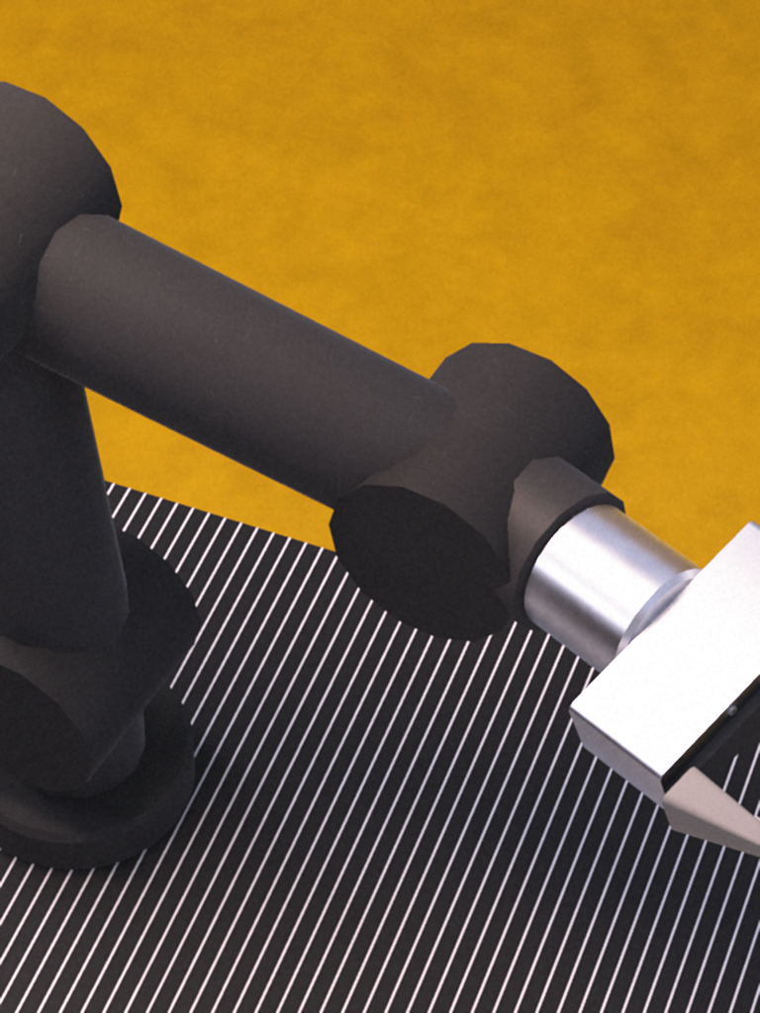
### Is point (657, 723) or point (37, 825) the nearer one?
Point (657, 723).

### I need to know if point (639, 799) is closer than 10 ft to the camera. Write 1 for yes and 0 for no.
1

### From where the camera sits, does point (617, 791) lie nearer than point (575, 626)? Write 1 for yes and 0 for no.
0

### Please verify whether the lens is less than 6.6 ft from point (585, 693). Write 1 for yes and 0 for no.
1

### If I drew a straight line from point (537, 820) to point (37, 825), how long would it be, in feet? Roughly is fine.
1 ft.

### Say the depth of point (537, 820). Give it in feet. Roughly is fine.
5 ft.

